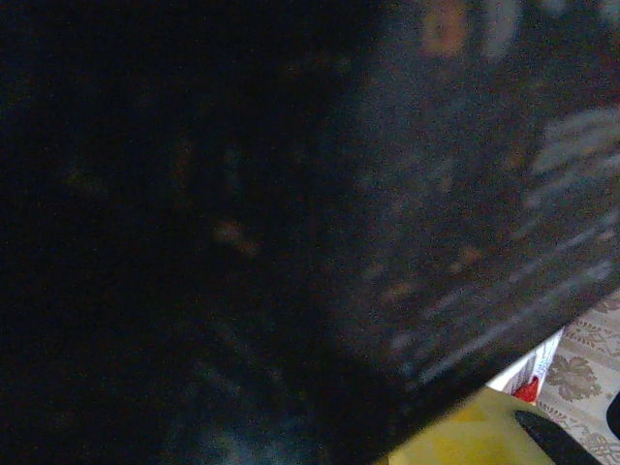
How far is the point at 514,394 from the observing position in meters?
0.441

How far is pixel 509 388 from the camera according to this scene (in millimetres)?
423

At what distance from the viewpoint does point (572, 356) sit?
55.3 cm

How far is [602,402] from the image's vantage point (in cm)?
52.1

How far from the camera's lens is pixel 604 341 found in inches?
20.83

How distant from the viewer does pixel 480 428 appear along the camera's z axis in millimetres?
58

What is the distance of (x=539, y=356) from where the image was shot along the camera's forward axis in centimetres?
47.4
